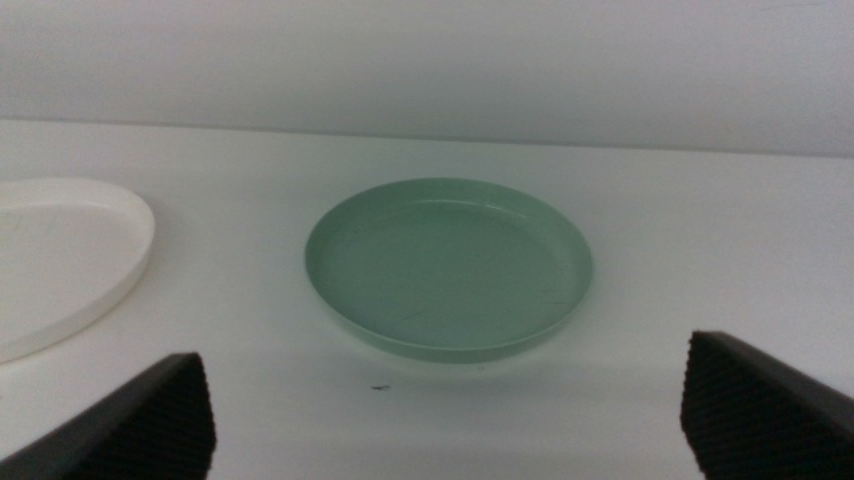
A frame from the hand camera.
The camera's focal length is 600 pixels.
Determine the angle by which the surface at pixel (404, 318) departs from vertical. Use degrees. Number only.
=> 87
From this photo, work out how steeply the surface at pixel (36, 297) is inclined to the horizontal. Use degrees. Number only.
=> 2
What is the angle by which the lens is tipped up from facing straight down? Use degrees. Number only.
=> 55
